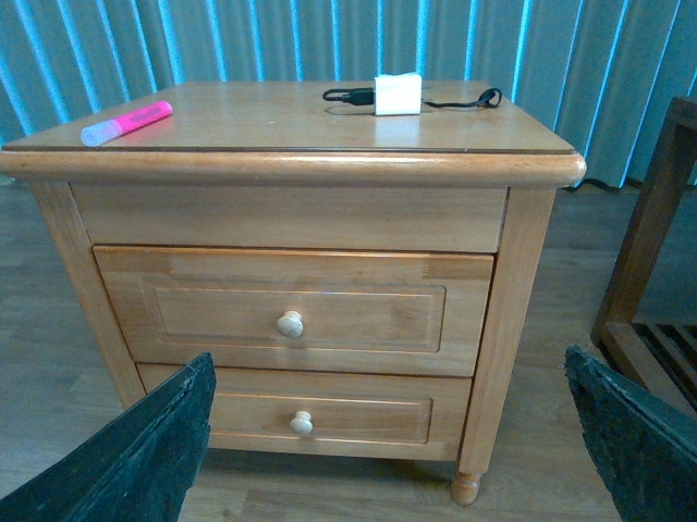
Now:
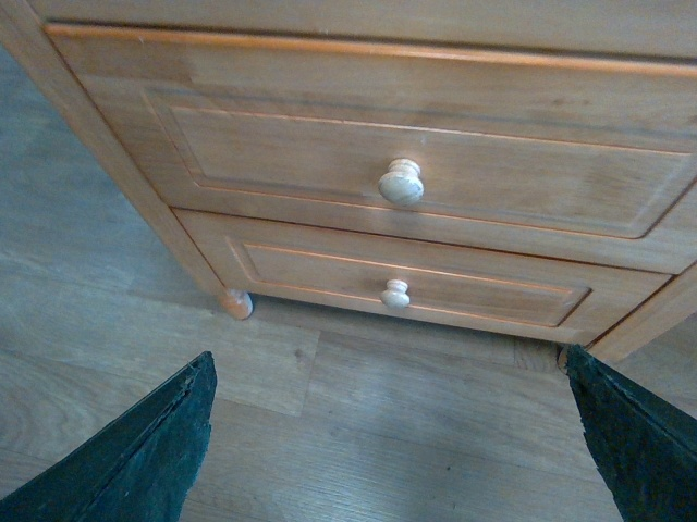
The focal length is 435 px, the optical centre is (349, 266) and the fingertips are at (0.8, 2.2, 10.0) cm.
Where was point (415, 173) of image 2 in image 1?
[297, 318]
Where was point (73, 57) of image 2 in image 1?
[103, 262]
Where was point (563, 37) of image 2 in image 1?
[352, 243]
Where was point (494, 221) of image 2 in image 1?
[353, 349]
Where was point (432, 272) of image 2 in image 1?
[325, 400]
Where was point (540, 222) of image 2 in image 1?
[379, 347]
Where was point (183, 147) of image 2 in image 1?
[156, 313]
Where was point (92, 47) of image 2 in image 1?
[117, 256]
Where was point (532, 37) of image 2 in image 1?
[339, 244]
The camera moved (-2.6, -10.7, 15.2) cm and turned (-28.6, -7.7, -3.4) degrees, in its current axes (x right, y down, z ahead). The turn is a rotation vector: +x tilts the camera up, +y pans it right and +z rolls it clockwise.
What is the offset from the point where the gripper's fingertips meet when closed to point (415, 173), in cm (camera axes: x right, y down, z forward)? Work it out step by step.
Same point in image 1: (297, 318)
Lens distortion: small
With the camera's turn undone = (297, 318) rotated by (28.6, 7.7, 3.4) degrees = (359, 91)
Disparity in y = 91 − 173 = -82 px
Pixels from centre = 91 − 266 = -175 px
Depth = (focal length × move down − pixels from centre × move ahead) / disparity = (435 × (-10.7) − (-175) × 15.2) / (-82) = (-4654.5 − (-2660)) / (-82) = -1994.5 / (-82) = 24.3 cm
Right of the camera = (x − centre x) × depth / focal length = (415 − 349) × 24.3 / 435 = 3.7 cm
Down from the camera = (y − centre y) × depth / focal length = (173 − 266) × 24.3 / 435 = -5.2 cm
From the fingertips = (right, down, depth) − fingertips = (3.7, -5.2, 24.3) − (0.8, 2.2, 10.0) = (2.9, -7.4, 14.3) cm
Between the fingers? no
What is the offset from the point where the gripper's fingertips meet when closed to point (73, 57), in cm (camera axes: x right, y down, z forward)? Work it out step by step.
Same point in image 1: (103, 262)
Lens distortion: small
With the camera's turn undone = (103, 262) rotated by (28.6, 7.7, 3.4) degrees = (154, 17)
Disparity in x = 154 − 73 = 81 px
Pixels from centre = 154 − 349 = -195 px
Depth = (focal length × move right − pixels from centre × move ahead) / disparity = (435 × (-2.6) − (-195) × 15.2) / 81 = (-1131 − (-2964)) / 81 = 1833 / 81 = 22.6 cm
Right of the camera ≈ -14.5 cm
Down from the camera ≈ -11.0 cm
From the fingertips = (right, down, depth) − fingertips = (-14.5, -11.0, 22.6) − (0.8, 2.2, 10.0) = (-15.3, -13.2, 12.6) cm
Between the fingers? no
